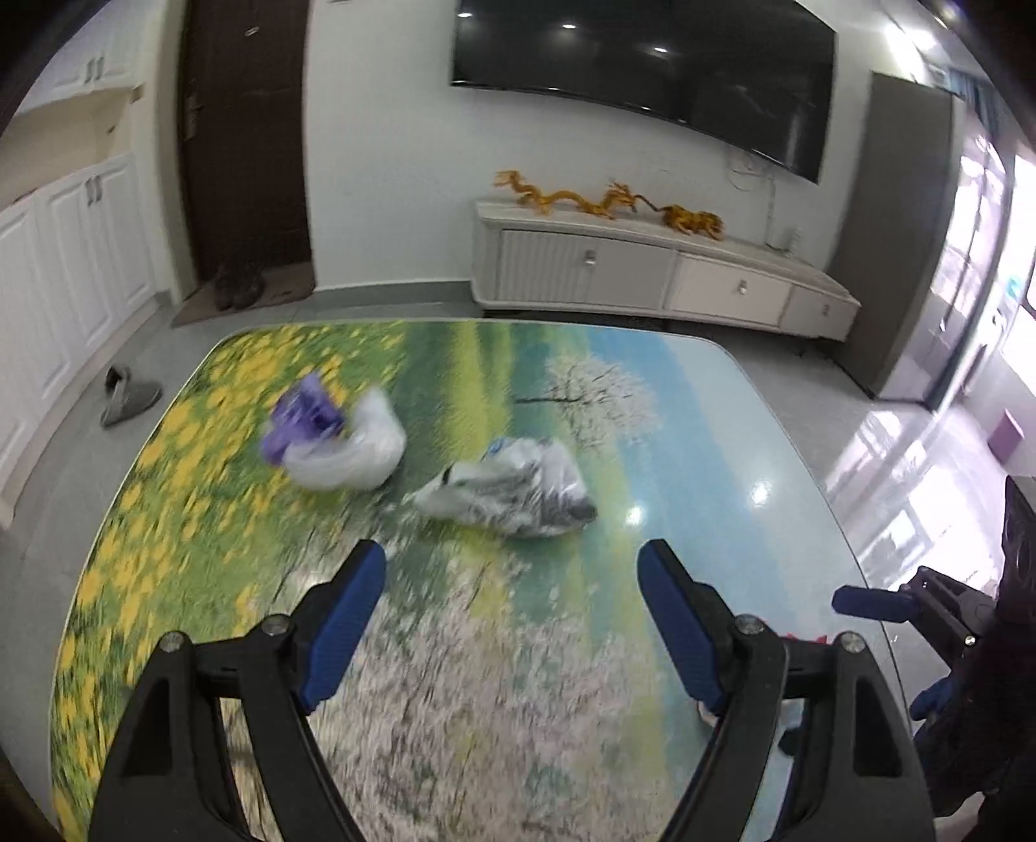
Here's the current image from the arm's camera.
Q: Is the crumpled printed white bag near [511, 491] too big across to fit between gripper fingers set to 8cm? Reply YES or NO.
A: NO.
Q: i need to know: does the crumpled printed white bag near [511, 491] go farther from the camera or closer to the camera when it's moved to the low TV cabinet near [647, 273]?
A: Farther.
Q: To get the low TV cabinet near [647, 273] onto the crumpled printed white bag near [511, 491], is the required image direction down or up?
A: Down.
